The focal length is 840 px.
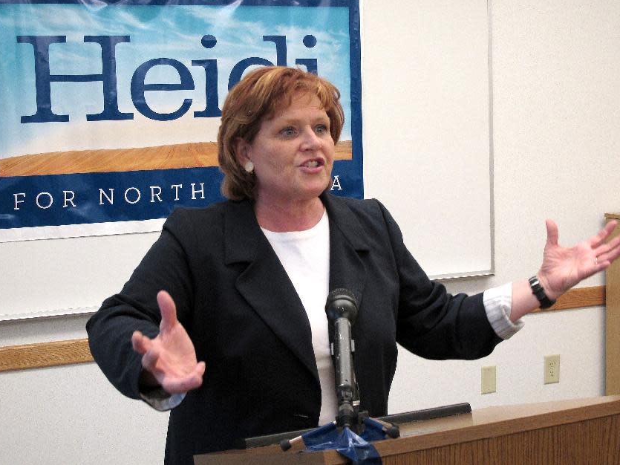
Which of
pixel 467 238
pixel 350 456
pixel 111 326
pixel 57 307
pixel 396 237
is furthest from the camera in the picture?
pixel 467 238

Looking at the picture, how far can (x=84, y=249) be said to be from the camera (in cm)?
327

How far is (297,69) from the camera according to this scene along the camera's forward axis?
6.22ft

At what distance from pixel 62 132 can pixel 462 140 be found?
1.73 metres

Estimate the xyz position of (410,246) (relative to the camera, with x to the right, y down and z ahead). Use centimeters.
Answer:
(45, 6, 374)

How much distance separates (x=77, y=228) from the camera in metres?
3.26

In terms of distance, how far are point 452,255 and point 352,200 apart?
5.97 feet

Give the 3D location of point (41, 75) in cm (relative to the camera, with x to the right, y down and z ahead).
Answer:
(-101, -59, 317)

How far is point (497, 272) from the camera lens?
3915mm

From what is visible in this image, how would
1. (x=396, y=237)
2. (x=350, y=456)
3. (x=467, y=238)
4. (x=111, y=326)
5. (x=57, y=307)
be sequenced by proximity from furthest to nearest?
(x=467, y=238) → (x=57, y=307) → (x=396, y=237) → (x=111, y=326) → (x=350, y=456)

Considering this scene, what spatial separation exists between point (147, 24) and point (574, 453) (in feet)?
8.39

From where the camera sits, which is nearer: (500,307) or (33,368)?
(500,307)

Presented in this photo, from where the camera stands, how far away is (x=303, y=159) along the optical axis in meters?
1.83

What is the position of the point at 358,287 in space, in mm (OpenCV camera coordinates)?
(105, 119, 1828)

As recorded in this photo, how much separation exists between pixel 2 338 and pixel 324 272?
5.98 ft

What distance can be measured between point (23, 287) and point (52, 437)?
23.9 inches

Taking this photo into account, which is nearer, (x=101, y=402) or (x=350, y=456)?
(x=350, y=456)

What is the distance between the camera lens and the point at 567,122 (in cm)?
399

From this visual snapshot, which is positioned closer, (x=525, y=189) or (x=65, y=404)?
(x=65, y=404)

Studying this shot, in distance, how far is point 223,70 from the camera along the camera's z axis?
340cm

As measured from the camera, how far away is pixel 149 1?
328 centimetres

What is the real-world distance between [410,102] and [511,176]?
62 cm

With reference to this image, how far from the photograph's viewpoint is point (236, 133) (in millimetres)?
1897
